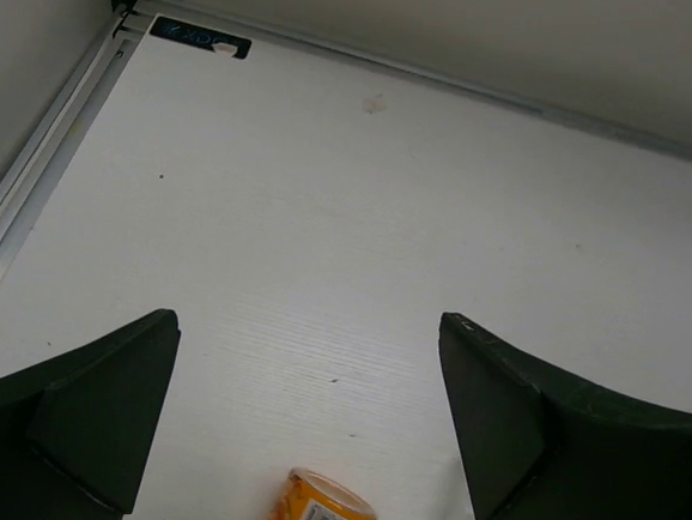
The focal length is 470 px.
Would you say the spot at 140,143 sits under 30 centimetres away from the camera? no
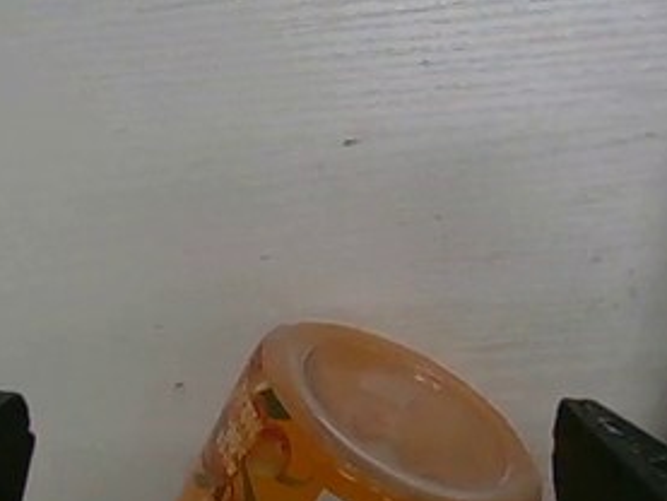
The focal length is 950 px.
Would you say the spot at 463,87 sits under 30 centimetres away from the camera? yes
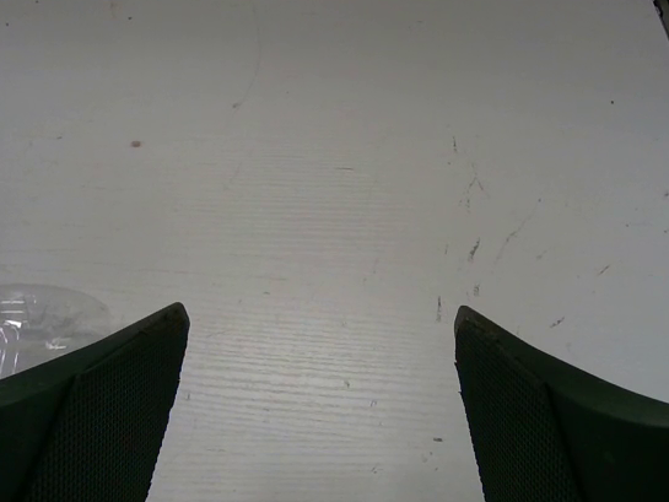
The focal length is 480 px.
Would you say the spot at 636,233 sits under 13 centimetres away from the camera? no
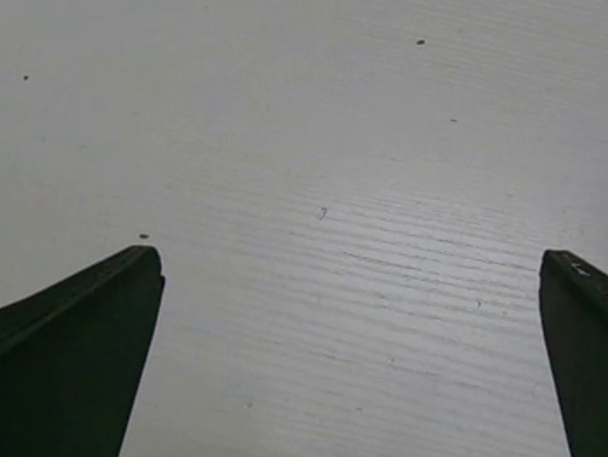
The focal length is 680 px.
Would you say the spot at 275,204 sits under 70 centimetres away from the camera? yes
